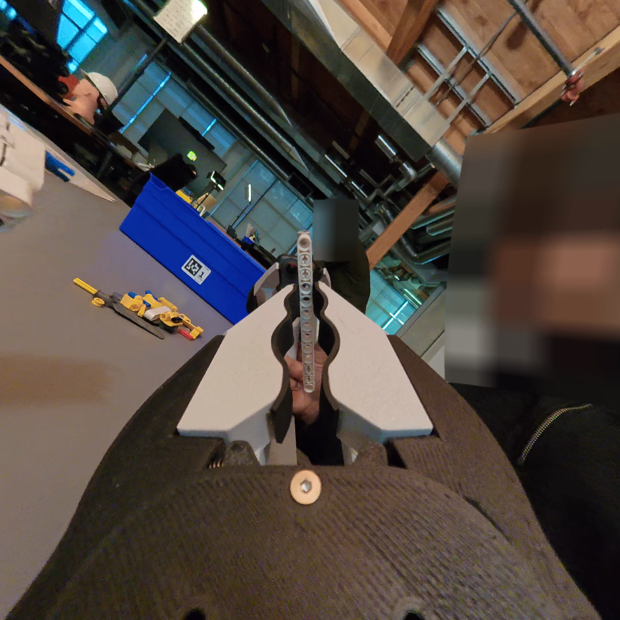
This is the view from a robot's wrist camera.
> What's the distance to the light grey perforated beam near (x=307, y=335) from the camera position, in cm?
Estimated at 14.4 centimetres.
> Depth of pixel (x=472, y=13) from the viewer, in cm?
211.0 centimetres from the camera.
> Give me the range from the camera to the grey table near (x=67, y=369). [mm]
Estimated at 144 millimetres.
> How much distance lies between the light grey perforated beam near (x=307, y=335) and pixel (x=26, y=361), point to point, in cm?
Around 14.2 centimetres.
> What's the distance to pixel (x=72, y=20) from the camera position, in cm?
Looks like 467.4 centimetres.
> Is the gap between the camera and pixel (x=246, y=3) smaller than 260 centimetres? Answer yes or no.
No.
